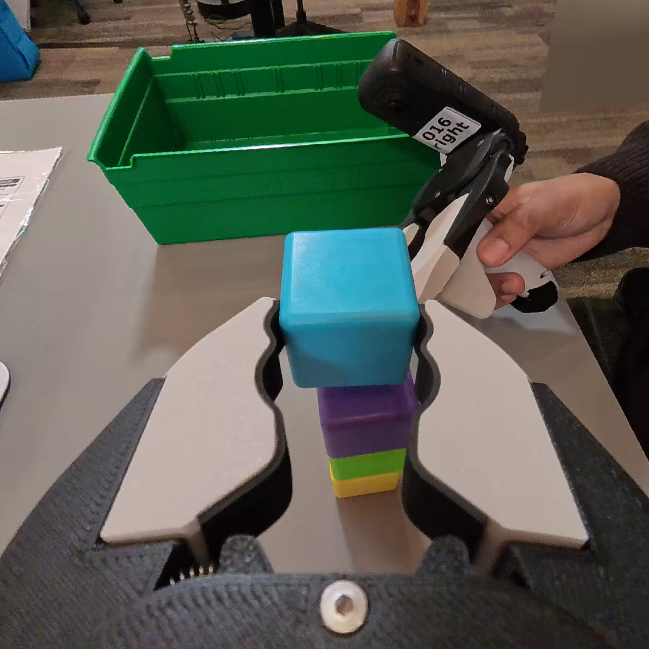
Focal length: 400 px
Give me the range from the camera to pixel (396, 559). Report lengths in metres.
0.236 m
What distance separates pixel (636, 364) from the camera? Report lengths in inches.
13.1 in
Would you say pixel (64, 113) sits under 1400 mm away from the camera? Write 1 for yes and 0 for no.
1
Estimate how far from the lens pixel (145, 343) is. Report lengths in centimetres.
34.8 cm
